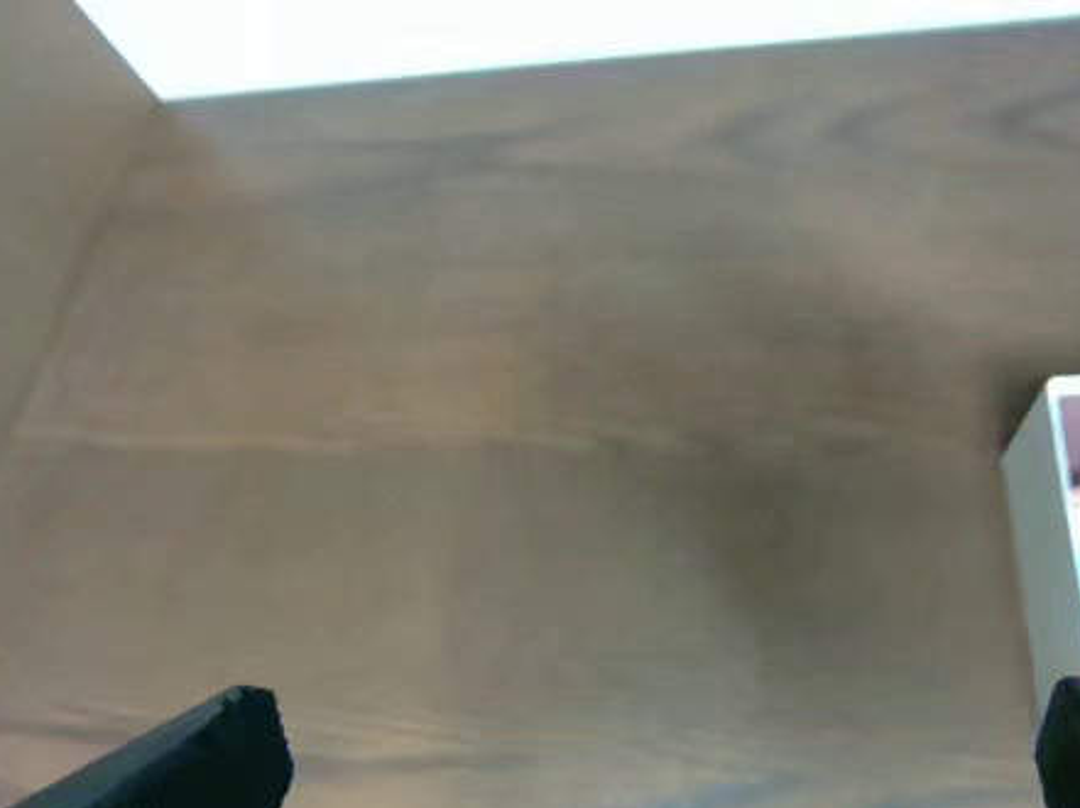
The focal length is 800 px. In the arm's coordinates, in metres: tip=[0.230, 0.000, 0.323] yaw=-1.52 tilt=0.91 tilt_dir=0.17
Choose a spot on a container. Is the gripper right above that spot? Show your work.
Container: pixel (1037, 466)
Spot straight below the gripper: (740, 800)
Error right in the image ≈ 0.152 m
Error up in the image ≈ 0.147 m
Image right, in the arm's axes = (cos(yaw), sin(yaw)) = (cos(-1.52), sin(-1.52)) = (0.051, -0.999)
Image up, in the arm's axes = (-sin(yaw), cos(yaw)) = (0.999, 0.051)
Move = error right × image right + error up × image up = 0.152 × (0.051, -0.999) + 0.147 × (0.999, 0.051) = (0.155, -0.144) m
Goal = tip + move = (0.230, 0.000) + (0.155, -0.144) = (0.385, -0.144) m
Distance to move = √(0.155² + (-0.144)²) = 0.212 m
Lined up (within 0.02 m)? 0.212 ≥ 0.02, so no
